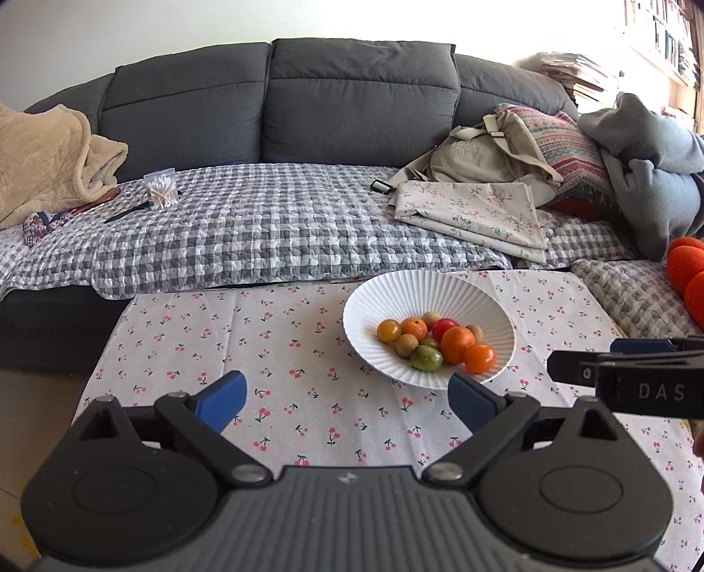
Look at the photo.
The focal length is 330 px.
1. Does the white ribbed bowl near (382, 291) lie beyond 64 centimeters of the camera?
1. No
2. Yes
1.
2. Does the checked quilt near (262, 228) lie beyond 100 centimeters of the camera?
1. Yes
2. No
2.
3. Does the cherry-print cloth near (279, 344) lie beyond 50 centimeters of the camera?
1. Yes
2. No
2.
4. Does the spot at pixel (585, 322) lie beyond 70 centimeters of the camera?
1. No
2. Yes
1.
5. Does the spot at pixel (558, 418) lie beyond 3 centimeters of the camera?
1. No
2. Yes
2.
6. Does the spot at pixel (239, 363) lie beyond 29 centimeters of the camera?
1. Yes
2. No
1.
